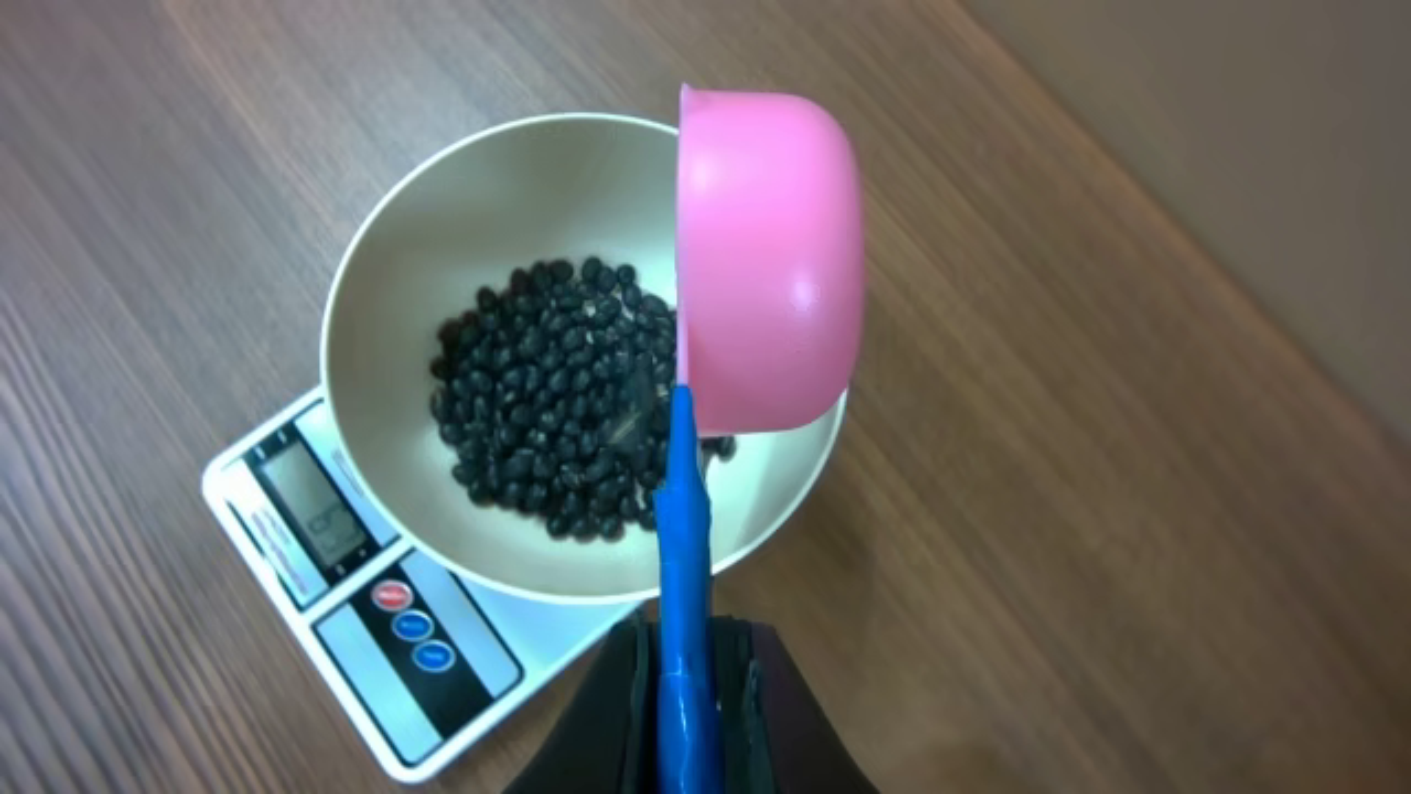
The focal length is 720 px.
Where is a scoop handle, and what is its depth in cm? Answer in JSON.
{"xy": [688, 717], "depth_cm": 7.3}
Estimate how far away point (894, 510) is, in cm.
33.1
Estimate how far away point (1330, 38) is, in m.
0.30
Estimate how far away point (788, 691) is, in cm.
7.2
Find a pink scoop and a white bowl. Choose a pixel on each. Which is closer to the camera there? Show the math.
Pink scoop: pixel (766, 166), depth ≈ 12.8 cm
White bowl: pixel (552, 188), depth ≈ 27.5 cm
Compare the depths: 12.8 < 27.5
Closer: pink scoop
